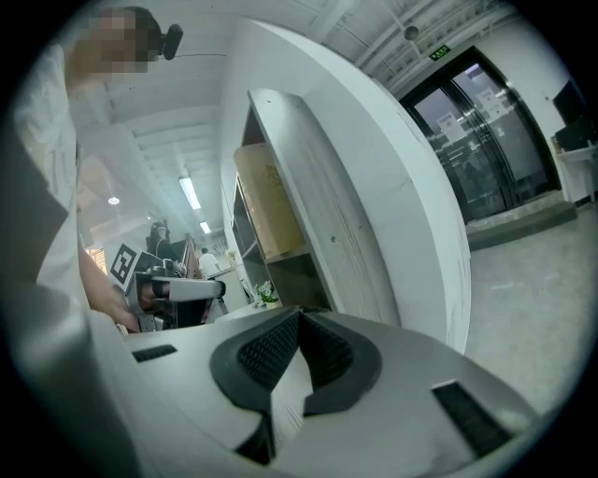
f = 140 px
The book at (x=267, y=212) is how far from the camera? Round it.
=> 24cm.
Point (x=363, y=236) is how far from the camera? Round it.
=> 22cm.
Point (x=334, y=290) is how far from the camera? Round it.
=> 17cm.
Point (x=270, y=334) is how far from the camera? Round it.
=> 7cm.
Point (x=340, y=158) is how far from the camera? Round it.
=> 25cm.
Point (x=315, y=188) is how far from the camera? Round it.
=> 20cm.
